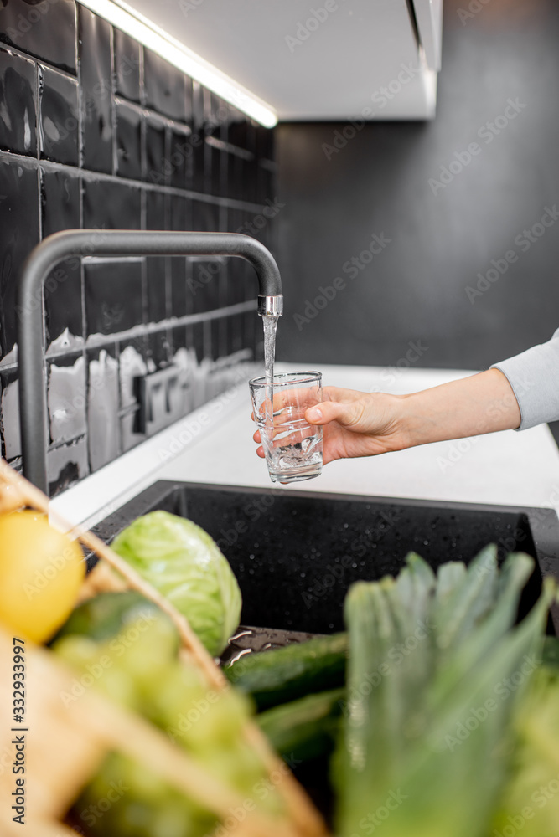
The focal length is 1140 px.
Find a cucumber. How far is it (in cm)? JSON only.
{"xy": [291, 670], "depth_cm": 104.3}
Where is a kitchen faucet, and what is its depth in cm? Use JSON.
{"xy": [107, 247], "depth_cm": 103.2}
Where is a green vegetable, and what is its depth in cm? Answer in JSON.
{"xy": [184, 573], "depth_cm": 110.0}
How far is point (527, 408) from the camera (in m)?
1.604
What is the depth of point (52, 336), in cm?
162.6
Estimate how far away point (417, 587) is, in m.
1.014
